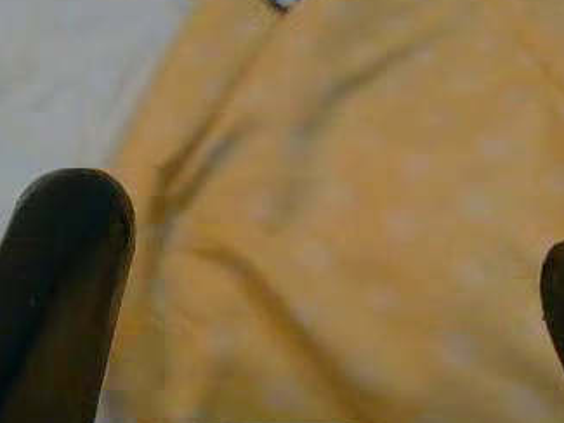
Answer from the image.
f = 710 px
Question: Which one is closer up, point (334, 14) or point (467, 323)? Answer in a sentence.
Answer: Weighing point (334, 14) against point (467, 323) for camera distance, the nearer is point (467, 323).

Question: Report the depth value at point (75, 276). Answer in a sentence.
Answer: Point (75, 276) has a depth from the camera of 79mm.

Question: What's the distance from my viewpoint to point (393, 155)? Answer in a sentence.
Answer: The range from the camera to point (393, 155) is 255mm.

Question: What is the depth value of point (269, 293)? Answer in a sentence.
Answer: From the look of it, point (269, 293) is 233mm from the camera.

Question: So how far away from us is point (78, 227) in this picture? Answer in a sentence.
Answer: From where the picture was taken, point (78, 227) is about 87mm away.

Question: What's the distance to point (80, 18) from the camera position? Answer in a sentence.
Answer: The photo places point (80, 18) at a depth of 350mm.

